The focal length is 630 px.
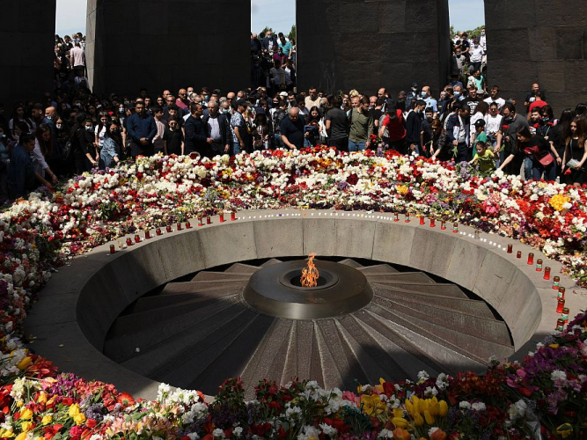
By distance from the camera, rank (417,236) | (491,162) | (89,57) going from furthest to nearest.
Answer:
(89,57) → (491,162) → (417,236)

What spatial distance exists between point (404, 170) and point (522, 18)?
329 inches

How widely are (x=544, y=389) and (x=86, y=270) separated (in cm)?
536

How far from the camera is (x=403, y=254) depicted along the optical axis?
931 centimetres

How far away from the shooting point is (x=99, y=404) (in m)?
4.32

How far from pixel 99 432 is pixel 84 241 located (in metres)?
4.73

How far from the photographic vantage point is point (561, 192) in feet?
27.6

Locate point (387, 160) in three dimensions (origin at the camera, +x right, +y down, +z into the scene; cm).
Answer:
(169, -106, 1123)

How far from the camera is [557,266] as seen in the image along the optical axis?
7.37 m

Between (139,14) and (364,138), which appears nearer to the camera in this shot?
(364,138)

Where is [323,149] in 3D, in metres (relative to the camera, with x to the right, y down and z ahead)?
(0.56, -1.31, 11.64)

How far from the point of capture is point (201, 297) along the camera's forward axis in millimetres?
8012

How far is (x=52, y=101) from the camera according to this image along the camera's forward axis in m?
16.4

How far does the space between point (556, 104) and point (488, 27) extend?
2.78 metres

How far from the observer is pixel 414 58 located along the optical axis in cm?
1885

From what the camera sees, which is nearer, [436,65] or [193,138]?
[193,138]

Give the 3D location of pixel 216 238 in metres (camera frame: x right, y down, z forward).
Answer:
(-1.14, 0.28, 9.32)

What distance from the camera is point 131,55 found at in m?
19.1

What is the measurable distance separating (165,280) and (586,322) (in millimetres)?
5603

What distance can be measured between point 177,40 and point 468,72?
9711mm

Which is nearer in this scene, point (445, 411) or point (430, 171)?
point (445, 411)

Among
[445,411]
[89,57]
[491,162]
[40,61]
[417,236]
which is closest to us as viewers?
[445,411]

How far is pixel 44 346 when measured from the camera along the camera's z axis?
5660 millimetres
